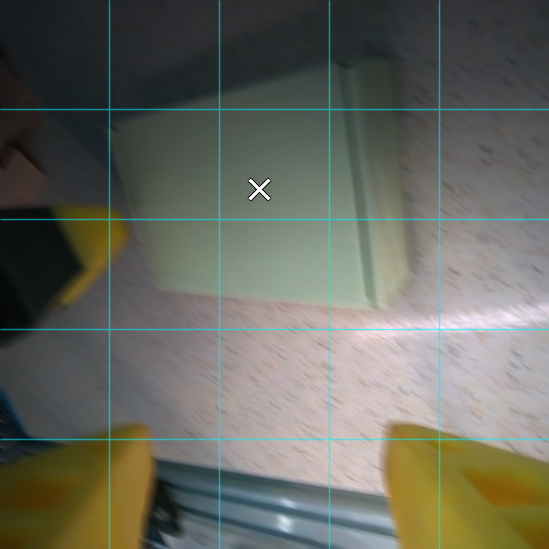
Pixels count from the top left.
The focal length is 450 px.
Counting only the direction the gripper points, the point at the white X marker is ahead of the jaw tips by 13 cm.
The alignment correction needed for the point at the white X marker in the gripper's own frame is 0 cm left and 2 cm up.
